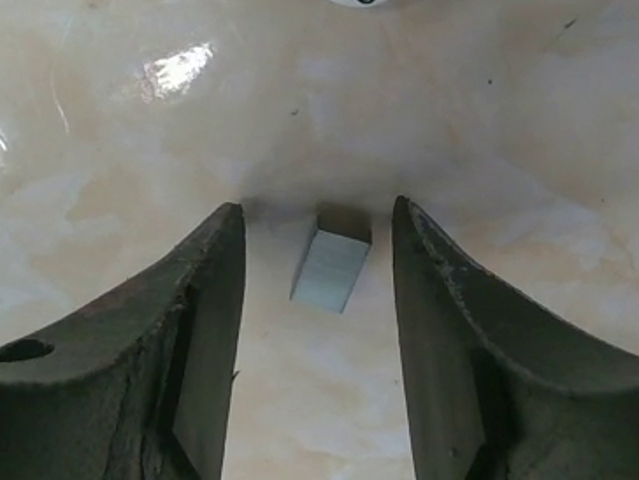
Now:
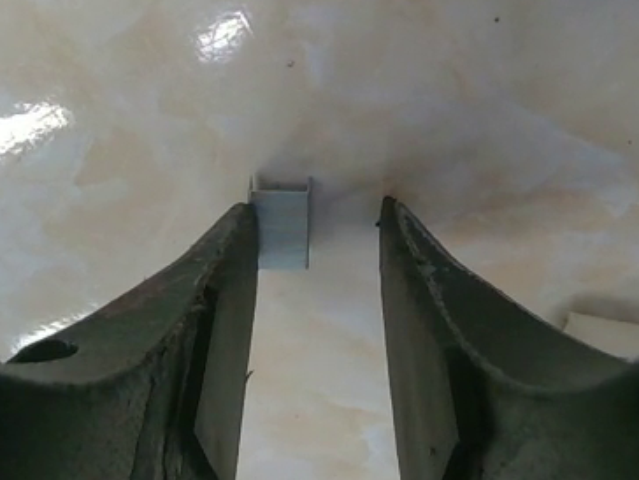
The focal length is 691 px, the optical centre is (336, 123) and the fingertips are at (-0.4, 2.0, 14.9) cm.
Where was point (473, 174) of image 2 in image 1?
[457, 225]
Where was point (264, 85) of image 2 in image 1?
[267, 131]
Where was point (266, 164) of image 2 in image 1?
[262, 208]
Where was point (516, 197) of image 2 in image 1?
[497, 247]
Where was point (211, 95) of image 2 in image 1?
[215, 139]
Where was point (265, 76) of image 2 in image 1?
[269, 123]
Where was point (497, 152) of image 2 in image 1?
[482, 204]
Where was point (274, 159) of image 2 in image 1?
[270, 204]
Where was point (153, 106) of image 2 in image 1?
[156, 147]
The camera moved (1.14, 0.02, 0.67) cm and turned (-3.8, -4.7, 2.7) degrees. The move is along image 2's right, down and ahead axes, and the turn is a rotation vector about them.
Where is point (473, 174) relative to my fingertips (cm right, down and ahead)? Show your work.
Same point in image 1: (457, 225)
Lens distortion: small
Corrected for the turn = (457, 225) rotated by (3.8, 4.7, -2.7) degrees = (519, 173)
Parallax in x = 519 - 473 = 46 px
Pixels from centre = 519 - 336 = 183 px
Depth = (focal length * move right - pixels from centre * move ahead) / parallax = (691 * 1.14 - 183 * 0.67) / 46 = (787.74 - 122.61) / 46 = 665.13 / 46 = 14.5 cm
Right of the camera = (x - centre x) * depth / focal length = (473 - 336) * 14.5 / 691 = 2.9 cm
Down from the camera = (y - centre y) * depth / focal length = (174 - 123) * 14.5 / 691 = 1.1 cm
Offset = (right, down, depth) - fingertips = (2.9, 1.1, 14.5) - (-0.4, 2.0, 14.9) = (3.3, -0.9, -0.4) cm
Between the fingers? maybe
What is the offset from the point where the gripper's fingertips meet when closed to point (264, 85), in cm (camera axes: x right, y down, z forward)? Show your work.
Same point in image 1: (267, 131)
Lens distortion: small
Corrected for the turn = (267, 131) rotated by (3.8, 4.7, -2.7) degrees = (323, 87)
Parallax in x = 323 - 264 = 59 px
Pixels from centre = 323 - 336 = -13 px
Depth = (focal length * move right - pixels from centre * move ahead) / parallax = (691 * 1.14 - (-13) * 0.67) / 59 = (787.74 - (-8.71)) / 59 = 796.45 / 59 = 13.5 cm
Right of the camera = (x - centre x) * depth / focal length = (264 - 336) * 13.5 / 691 = -1.4 cm
Down from the camera = (y - centre y) * depth / focal length = (85 - 123) * 13.5 / 691 = -0.7 cm
Offset = (right, down, depth) - fingertips = (-1.4, -0.7, 13.5) - (-0.4, 2.0, 14.9) = (-1.0, -2.7, -1.4) cm
Between the fingers? no
